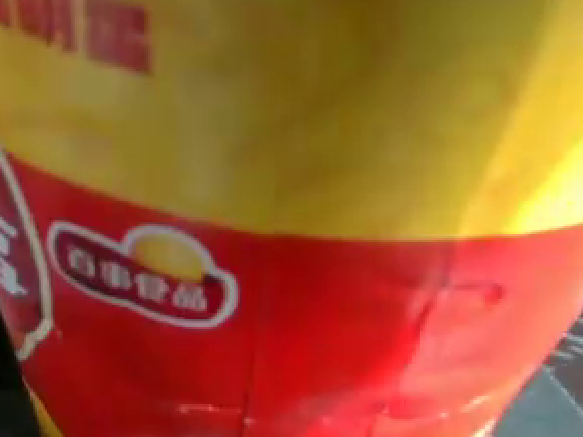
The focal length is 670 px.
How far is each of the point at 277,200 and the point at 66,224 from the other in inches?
0.67

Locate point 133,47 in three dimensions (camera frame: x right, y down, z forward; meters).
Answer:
(-0.010, -0.010, 0.039)

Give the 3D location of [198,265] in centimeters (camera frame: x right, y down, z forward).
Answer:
(-0.7, 0.3, 4.9)

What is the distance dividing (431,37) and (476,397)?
38mm

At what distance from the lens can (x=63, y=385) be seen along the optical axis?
0.06 metres

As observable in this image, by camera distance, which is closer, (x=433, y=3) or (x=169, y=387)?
(x=433, y=3)

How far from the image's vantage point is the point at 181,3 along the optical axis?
37 mm

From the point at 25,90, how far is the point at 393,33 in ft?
0.08

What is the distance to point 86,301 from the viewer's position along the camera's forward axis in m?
0.05

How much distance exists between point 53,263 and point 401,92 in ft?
0.10

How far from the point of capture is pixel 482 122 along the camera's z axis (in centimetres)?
4.2

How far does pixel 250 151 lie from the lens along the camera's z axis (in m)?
0.04

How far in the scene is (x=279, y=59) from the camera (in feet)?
0.13

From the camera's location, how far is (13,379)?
0.08 metres

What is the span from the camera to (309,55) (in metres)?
0.04

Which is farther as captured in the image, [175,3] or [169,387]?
[169,387]

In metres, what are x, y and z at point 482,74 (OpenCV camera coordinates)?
(0.011, -0.008, 0.041)

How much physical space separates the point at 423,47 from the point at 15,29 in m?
0.03

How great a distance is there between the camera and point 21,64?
4.1cm
